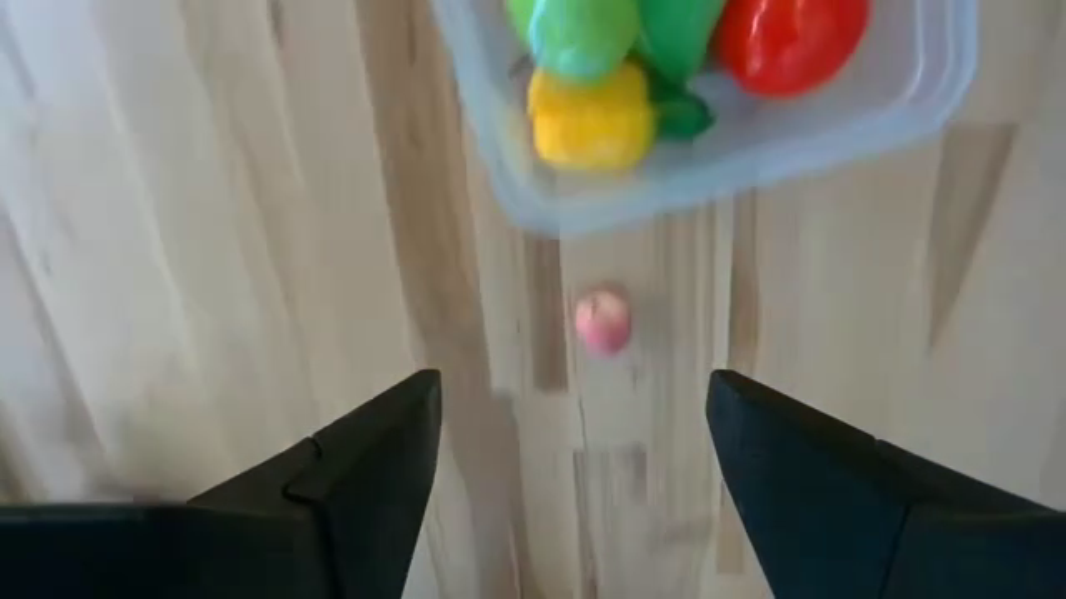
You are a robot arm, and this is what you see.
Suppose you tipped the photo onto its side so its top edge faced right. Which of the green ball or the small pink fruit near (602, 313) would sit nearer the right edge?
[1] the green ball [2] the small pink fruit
1
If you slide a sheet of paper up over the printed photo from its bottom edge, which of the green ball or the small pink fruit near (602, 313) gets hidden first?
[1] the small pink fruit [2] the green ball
1
